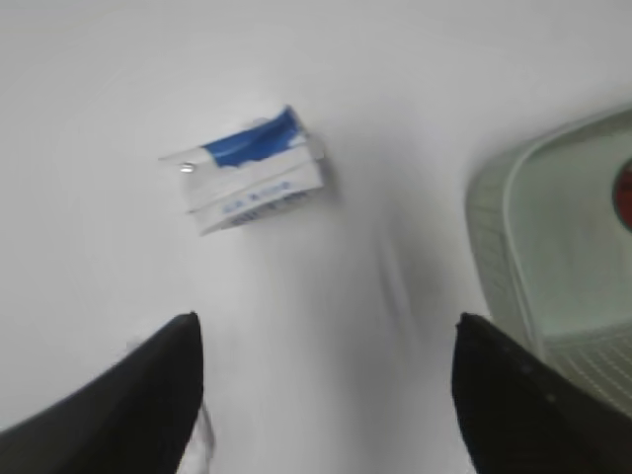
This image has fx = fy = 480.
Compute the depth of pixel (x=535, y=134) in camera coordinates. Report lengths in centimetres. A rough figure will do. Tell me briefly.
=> Pixel (x=535, y=134) has a depth from the camera of 31 cm.
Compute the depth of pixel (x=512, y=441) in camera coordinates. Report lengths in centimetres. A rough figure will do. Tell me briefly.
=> Pixel (x=512, y=441) has a depth from the camera of 9 cm.
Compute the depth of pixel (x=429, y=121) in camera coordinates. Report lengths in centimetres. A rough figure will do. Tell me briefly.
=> Pixel (x=429, y=121) has a depth from the camera of 31 cm.
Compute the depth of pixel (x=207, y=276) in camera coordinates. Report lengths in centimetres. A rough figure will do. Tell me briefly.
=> Pixel (x=207, y=276) has a depth from the camera of 31 cm.
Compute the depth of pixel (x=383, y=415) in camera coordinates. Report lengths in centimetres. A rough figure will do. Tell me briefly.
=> Pixel (x=383, y=415) has a depth from the camera of 32 cm.
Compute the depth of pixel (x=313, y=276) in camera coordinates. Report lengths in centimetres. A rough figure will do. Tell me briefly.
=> Pixel (x=313, y=276) has a depth from the camera of 31 cm.
